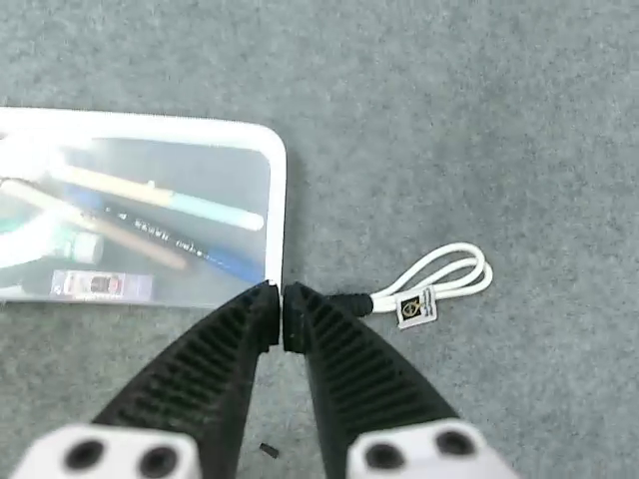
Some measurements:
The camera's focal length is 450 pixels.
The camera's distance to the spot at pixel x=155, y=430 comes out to 7.8 cm.
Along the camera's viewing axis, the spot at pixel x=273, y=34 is 32.9 cm out.
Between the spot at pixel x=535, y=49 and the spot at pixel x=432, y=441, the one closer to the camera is the spot at pixel x=432, y=441.
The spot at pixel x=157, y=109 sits 31.6 cm from the camera.
